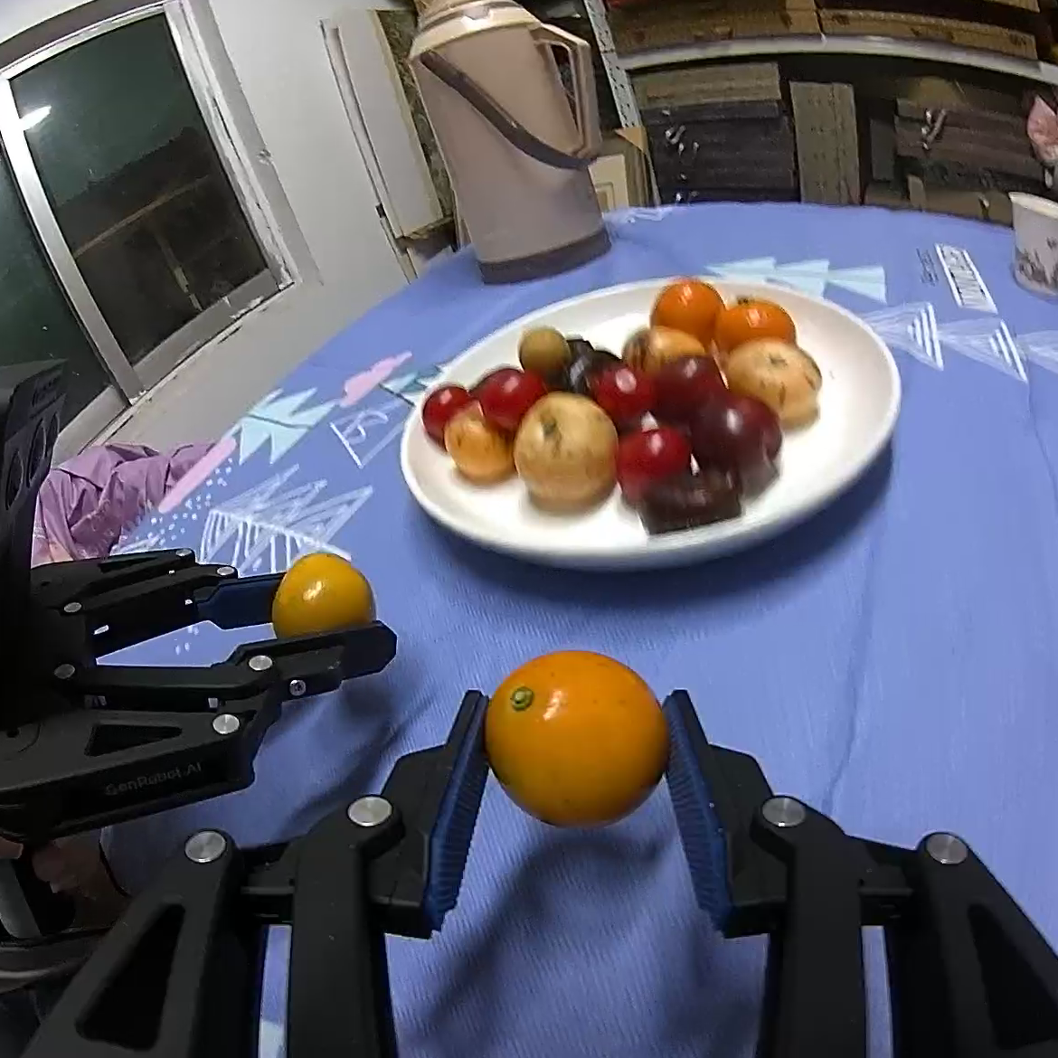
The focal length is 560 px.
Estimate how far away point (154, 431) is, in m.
1.013
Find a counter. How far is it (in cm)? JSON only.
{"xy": [1035, 563], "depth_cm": 17.0}
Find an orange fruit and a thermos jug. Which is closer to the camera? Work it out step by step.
Orange fruit: at (576, 740), depth ≈ 9.9 cm
Thermos jug: at (515, 129), depth ≈ 40.9 cm
Comparison: 9.9 < 40.9
Closer: orange fruit
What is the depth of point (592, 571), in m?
0.232
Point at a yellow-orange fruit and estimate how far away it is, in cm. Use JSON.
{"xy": [323, 595], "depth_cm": 16.6}
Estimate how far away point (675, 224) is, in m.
0.563
